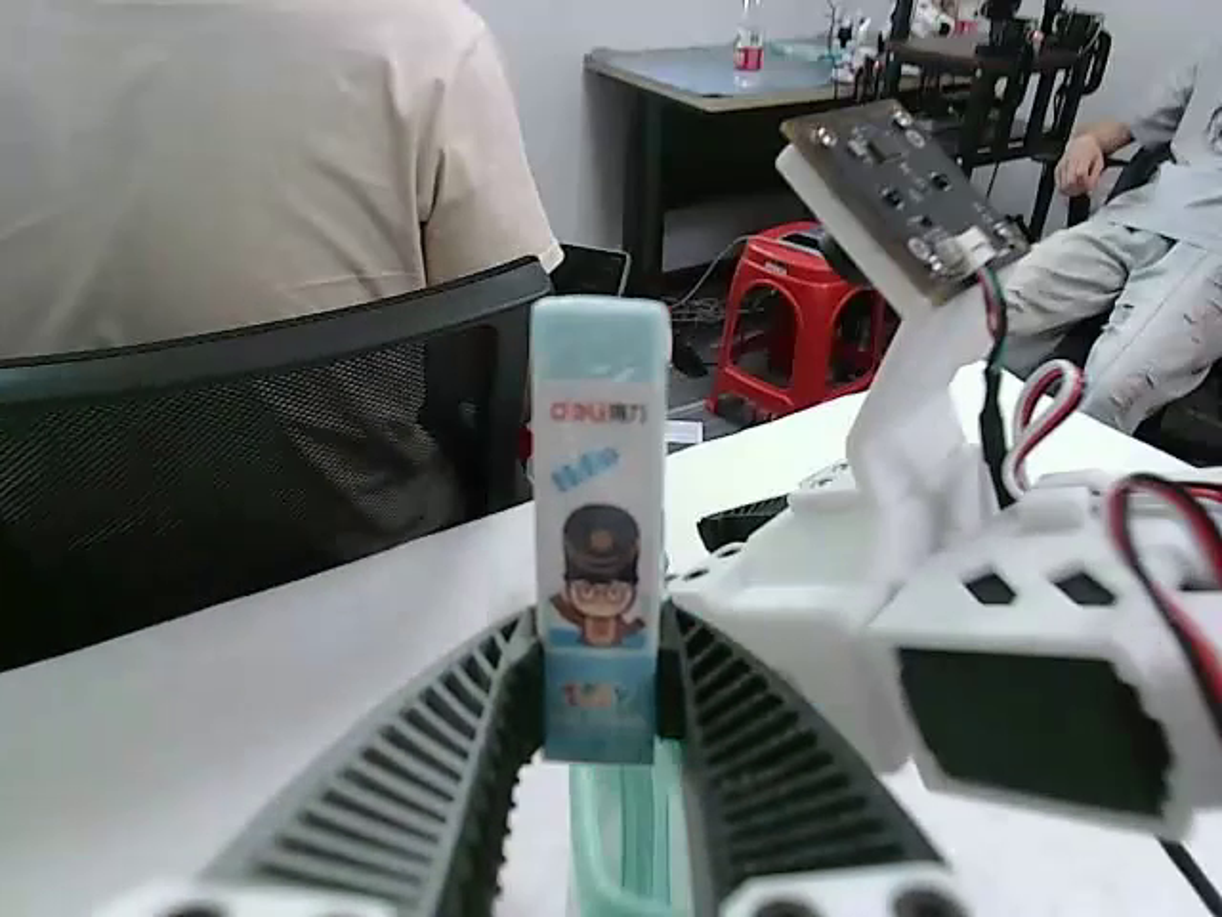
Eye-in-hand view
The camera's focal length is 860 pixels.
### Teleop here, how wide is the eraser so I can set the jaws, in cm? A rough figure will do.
2 cm

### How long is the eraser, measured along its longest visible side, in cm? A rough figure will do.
7 cm

